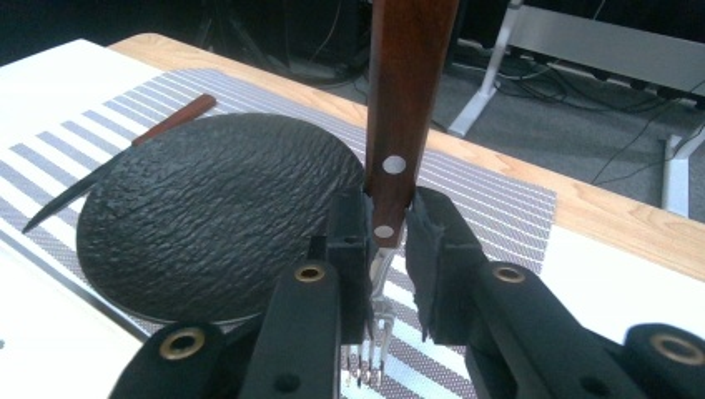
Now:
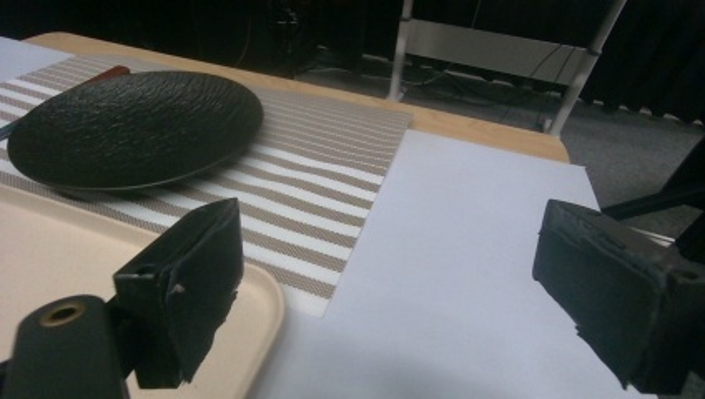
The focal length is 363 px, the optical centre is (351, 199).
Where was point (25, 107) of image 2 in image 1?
[106, 147]
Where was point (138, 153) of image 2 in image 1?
[217, 243]
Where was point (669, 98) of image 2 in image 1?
out of view
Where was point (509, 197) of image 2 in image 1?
out of view
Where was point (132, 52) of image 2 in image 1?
[220, 62]
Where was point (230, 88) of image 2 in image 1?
[329, 147]
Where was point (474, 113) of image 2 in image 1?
[579, 120]
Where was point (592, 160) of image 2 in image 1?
out of view
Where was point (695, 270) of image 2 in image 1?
on the gripper
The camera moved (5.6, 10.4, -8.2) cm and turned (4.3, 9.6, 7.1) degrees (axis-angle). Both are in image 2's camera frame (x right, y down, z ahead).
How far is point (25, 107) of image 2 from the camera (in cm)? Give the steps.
Match in image 1: (106, 147)
Lens distortion: small
Corrected for the turn = (106, 147) rotated by (-4.3, -9.6, -7.1) degrees = (3, 208)
Shift in y = 208 − 107 = 101 px
Pixels from centre = 208 − 199 = 9 px
Depth = (focal length × move down − pixels from centre × move ahead) ÷ shift = (363 × 10.4 − 9 × (-8.2)) ÷ 101 = (3775.2 − (-73.8)) ÷ 101 = 3849 ÷ 101 = 38.1 cm
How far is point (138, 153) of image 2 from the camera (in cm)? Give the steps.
Match in image 1: (217, 243)
Lens distortion: small
Corrected for the turn = (217, 243) rotated by (-4.3, -9.6, -7.1) degrees = (149, 298)
Shift in y = 298 − 153 = 145 px
Pixels from centre = 298 − 199 = 99 px
Depth = (focal length × move down − pixels from centre × move ahead) ÷ shift = (363 × 10.4 − 99 × (-8.2)) ÷ 145 = (3775.2 − (-811.8)) ÷ 145 = 4587 ÷ 145 = 31.6 cm
